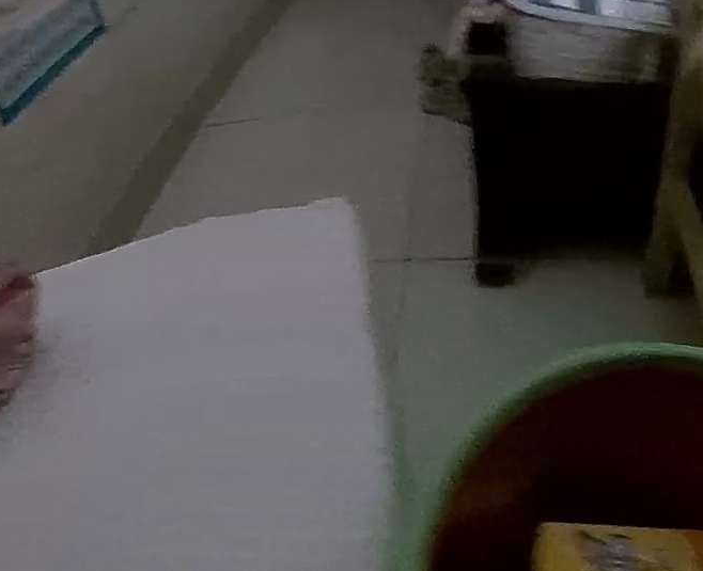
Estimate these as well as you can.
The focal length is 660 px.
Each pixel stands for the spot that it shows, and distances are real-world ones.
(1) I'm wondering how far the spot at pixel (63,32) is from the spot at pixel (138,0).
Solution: approx 12.4 in
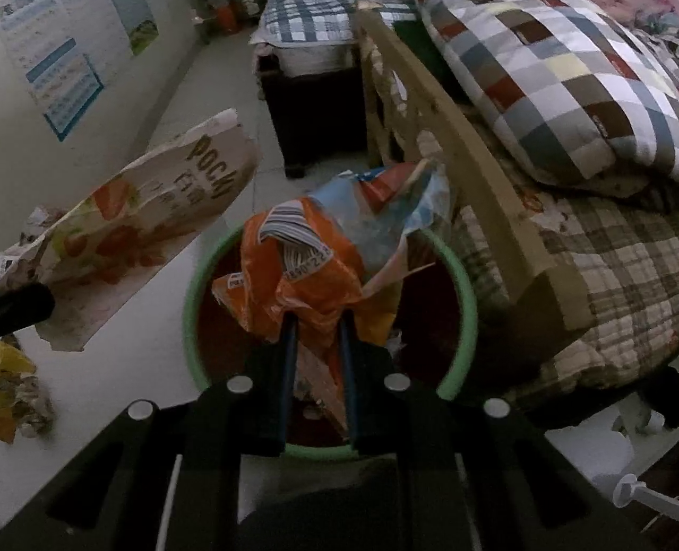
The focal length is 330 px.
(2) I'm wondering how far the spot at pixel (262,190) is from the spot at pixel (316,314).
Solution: approx 38.9 in
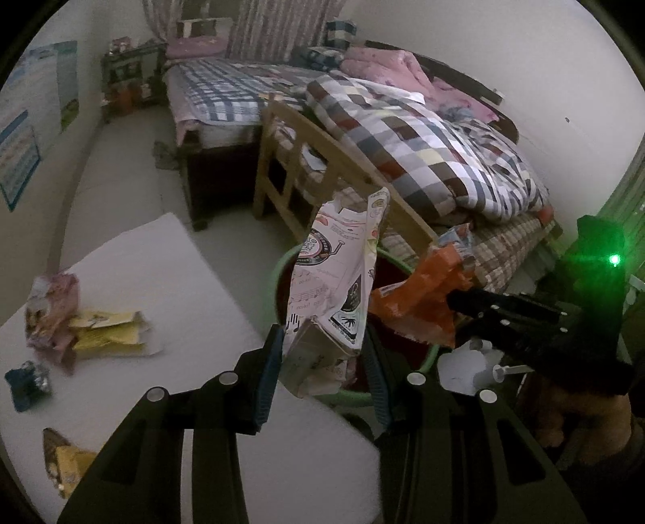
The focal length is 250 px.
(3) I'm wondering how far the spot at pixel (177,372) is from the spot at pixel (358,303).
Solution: approx 9.4 in
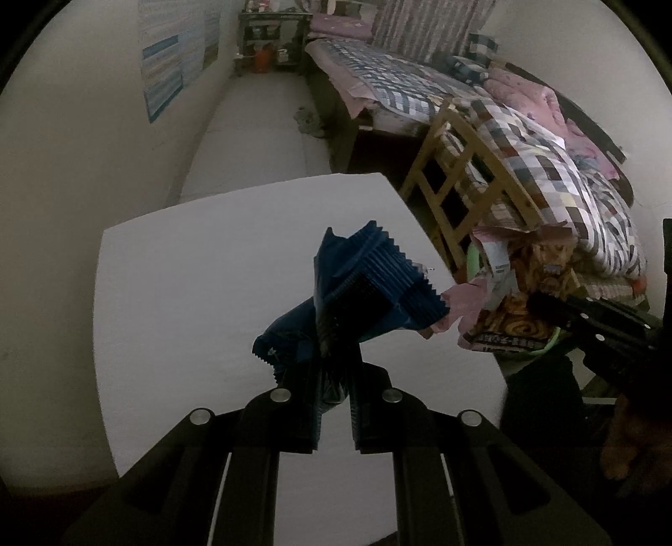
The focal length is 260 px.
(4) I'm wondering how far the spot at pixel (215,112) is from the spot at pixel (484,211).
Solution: approx 68.2 in
